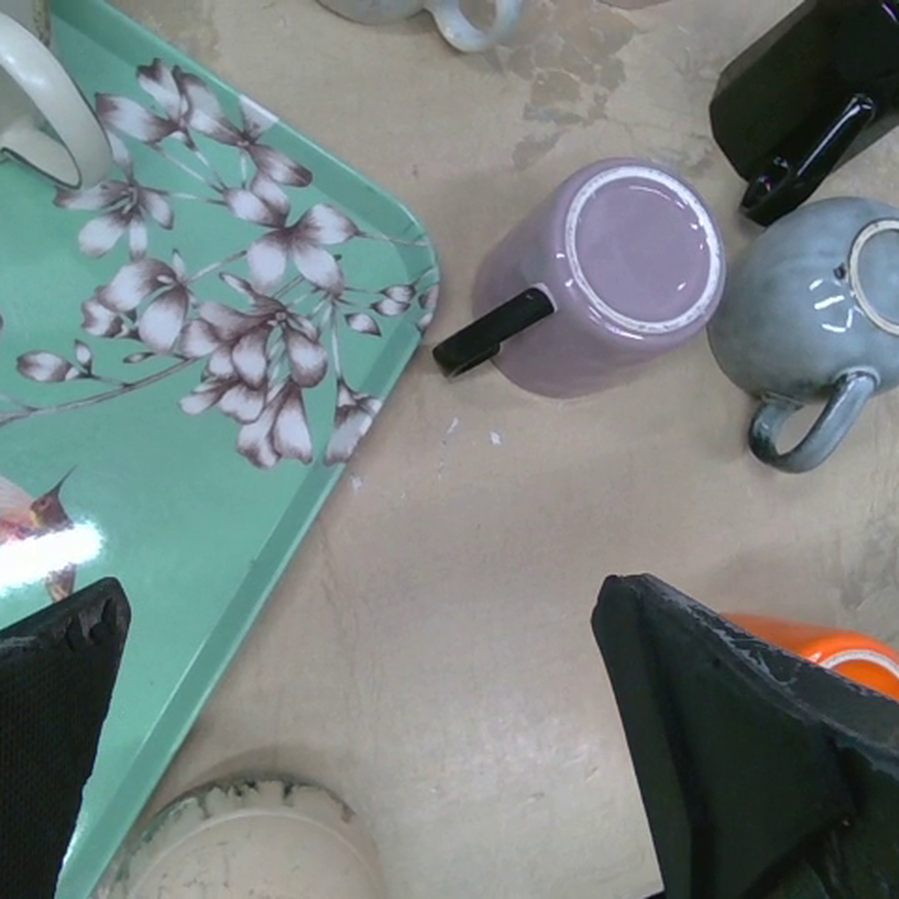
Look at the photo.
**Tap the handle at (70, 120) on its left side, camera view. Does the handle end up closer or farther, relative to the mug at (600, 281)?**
closer

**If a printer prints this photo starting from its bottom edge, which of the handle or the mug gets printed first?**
the mug

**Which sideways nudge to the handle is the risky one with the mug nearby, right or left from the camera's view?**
right

